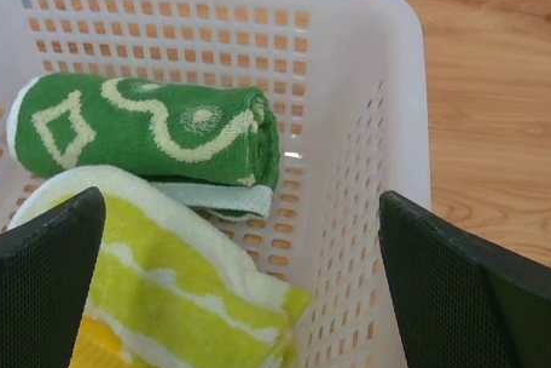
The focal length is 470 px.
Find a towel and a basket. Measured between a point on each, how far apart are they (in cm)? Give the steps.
Towel: at (203, 141), depth ≈ 22.4 cm
Basket: at (329, 44), depth ≈ 23.6 cm
Gap across the image ≈ 7.9 cm
Depth gap = 23.6 - 22.4 = 1.2 cm
Distance = sqrt(gap across the image^2 + depth gap^2) = sqrt(7.9^2 + 1.2^2) = 8.0 cm
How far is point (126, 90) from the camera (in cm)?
24.2
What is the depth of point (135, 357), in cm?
19.7
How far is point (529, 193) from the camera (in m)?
0.264
